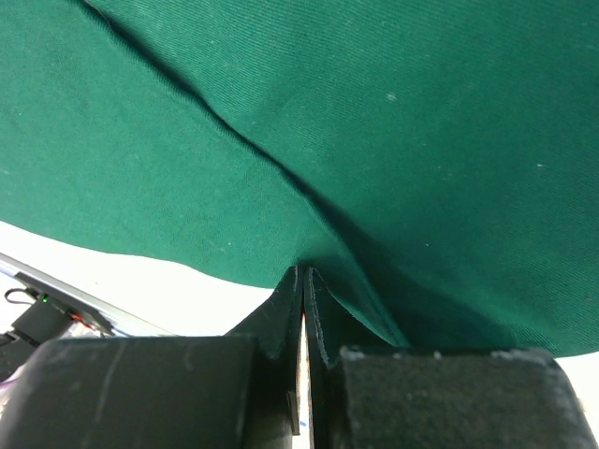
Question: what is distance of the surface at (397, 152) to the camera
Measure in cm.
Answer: Estimated at 9.9 cm.

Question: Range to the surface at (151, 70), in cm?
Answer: Its depth is about 11.7 cm.

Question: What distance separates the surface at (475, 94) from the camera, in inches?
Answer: I'd say 3.2 in.

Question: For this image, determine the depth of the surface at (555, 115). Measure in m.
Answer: That's 0.076 m.

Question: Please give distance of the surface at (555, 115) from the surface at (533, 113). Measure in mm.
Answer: 4 mm

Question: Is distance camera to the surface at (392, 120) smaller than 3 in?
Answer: no

